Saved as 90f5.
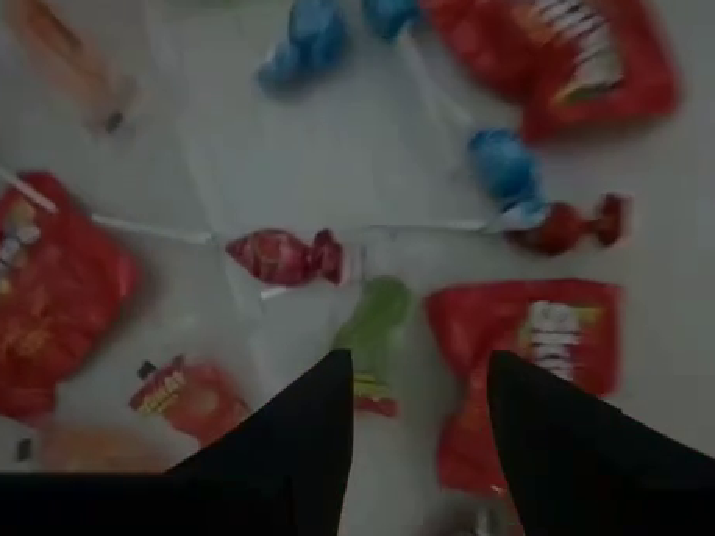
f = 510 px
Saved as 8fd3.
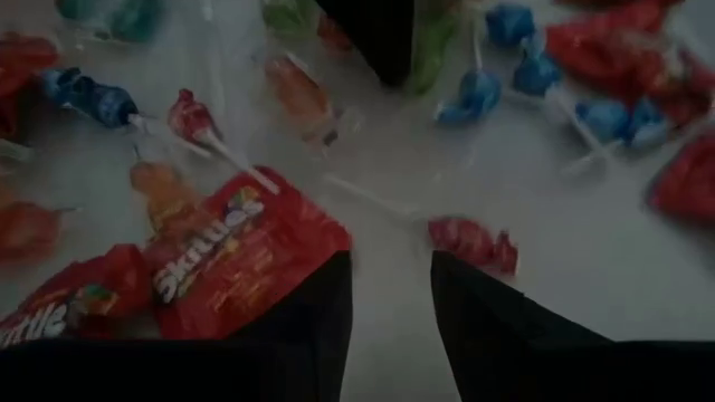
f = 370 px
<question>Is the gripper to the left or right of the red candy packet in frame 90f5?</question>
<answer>Left.</answer>
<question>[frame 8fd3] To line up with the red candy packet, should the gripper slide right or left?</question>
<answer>Left.</answer>
